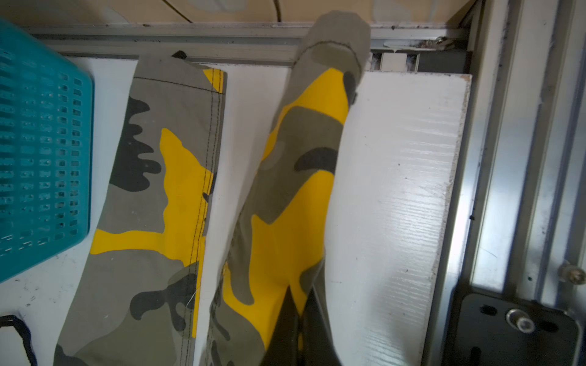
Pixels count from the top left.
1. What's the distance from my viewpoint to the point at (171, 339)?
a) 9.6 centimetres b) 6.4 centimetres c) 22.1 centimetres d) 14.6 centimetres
c
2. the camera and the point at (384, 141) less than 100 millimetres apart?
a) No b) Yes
a
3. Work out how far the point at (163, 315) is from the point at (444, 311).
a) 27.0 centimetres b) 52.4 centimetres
a
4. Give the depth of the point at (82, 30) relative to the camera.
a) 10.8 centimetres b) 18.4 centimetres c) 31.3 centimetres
c
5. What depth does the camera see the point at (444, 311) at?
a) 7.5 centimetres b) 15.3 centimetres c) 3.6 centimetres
b
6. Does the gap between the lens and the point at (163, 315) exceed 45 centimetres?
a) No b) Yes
a
